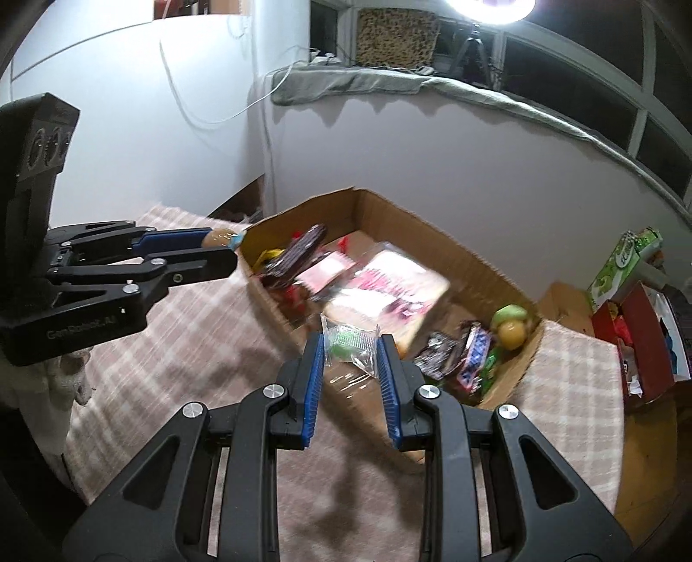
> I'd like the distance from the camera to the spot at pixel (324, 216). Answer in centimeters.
31.1 cm
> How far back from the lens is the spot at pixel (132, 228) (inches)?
5.2 in
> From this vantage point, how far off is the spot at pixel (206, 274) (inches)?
5.2 in
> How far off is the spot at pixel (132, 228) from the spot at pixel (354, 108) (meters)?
0.591 m
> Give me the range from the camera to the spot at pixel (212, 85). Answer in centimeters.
45.7 cm
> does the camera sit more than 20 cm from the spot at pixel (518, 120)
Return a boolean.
True
